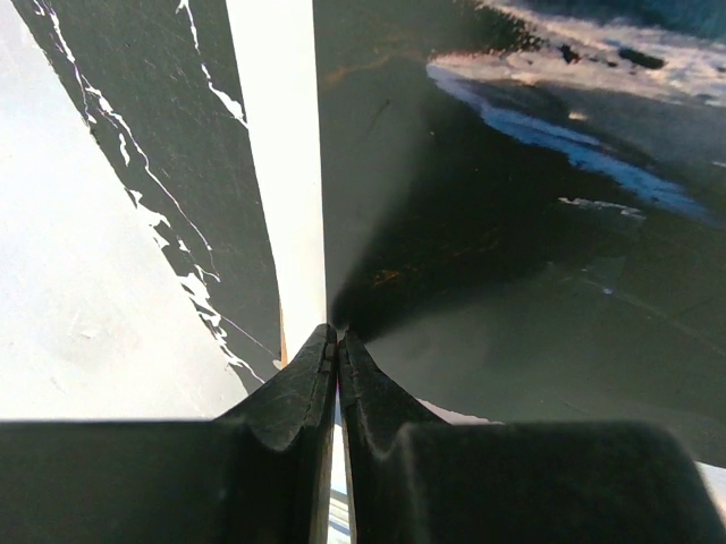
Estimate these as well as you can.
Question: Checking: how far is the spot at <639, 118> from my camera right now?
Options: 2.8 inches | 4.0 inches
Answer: 2.8 inches

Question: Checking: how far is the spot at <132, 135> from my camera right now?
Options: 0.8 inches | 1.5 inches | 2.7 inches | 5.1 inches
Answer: 5.1 inches

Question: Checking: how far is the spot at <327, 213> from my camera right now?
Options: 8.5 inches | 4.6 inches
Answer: 4.6 inches

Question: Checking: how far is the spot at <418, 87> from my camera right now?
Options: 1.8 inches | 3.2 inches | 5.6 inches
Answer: 3.2 inches

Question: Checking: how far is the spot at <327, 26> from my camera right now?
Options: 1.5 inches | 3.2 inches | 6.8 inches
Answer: 3.2 inches

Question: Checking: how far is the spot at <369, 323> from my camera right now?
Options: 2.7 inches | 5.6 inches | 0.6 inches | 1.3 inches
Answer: 5.6 inches

